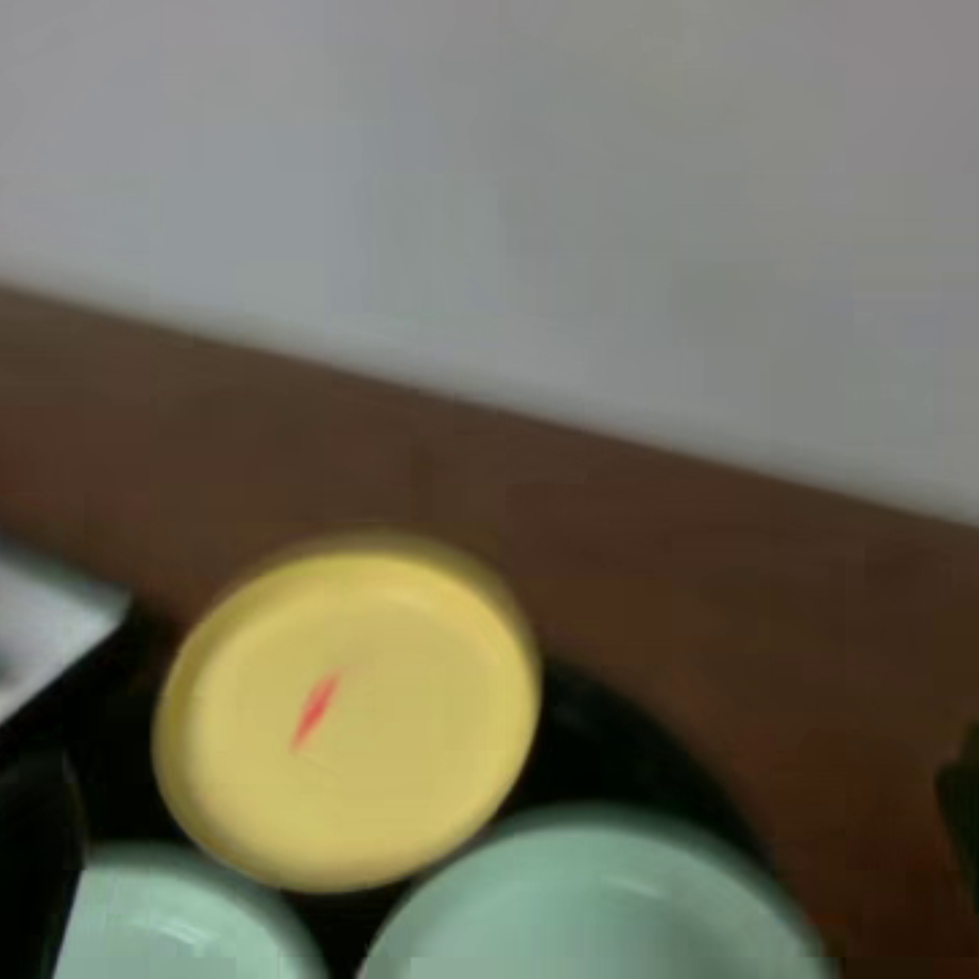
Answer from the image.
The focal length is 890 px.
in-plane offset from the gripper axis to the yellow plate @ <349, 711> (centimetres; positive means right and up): (-7.3, -21.8)
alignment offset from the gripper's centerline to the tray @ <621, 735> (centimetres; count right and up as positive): (6.5, -23.3)
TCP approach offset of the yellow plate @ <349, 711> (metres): 0.287
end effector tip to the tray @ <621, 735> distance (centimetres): 37.5
